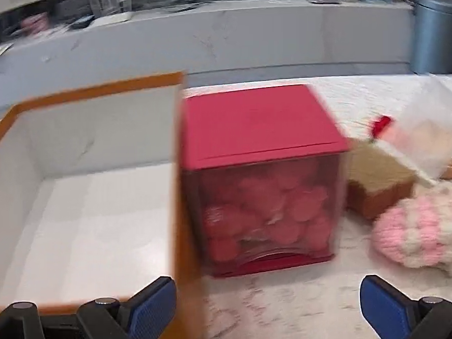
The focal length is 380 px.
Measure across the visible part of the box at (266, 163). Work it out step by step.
Physical span ≈ 16.3 cm
Opposite edges: (257, 88), (279, 268)
Span in pixels = √((279 − 257)² + (268 − 88)²) = 181 px
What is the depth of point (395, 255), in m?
0.30
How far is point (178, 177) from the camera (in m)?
0.25
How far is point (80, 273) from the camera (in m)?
0.33
